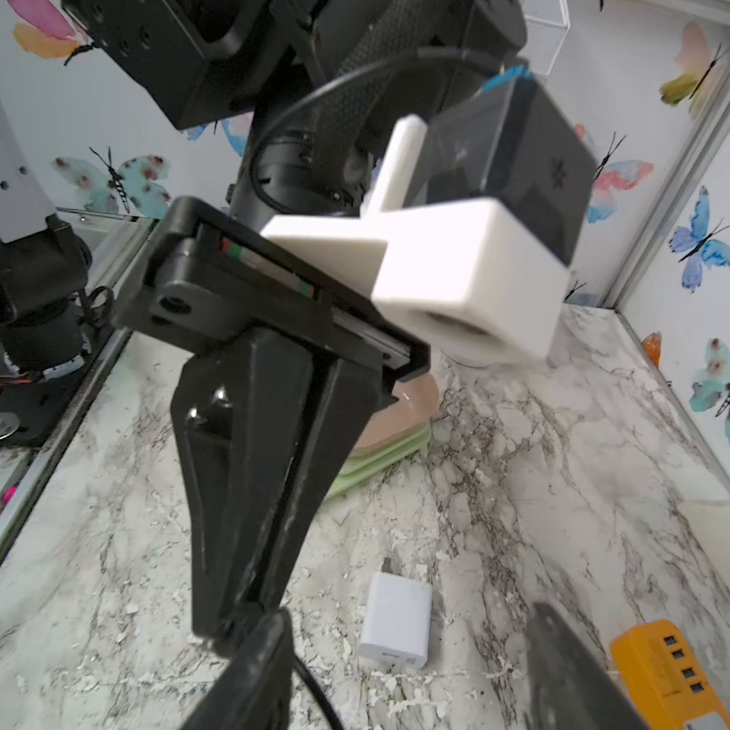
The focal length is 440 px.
how wide would u say the white charger block seen at (398, 611) is
A: 9.2 cm
B: 4.8 cm
Answer: B
What's the range from the camera to the orange power strip seen at (680, 708)?
A: 32.0 cm
B: 16.4 cm
C: 62.7 cm
Answer: A
In three-dimensional space, how far apart are the white charger block seen at (398, 611) and the orange power strip seen at (680, 708)?
A: 21.3 cm
B: 36.2 cm
Answer: A
What depth does the camera see the white charger block seen at (398, 611) at?
A: 32.9 cm
B: 22.4 cm
C: 48.5 cm
D: 71.4 cm
Answer: A
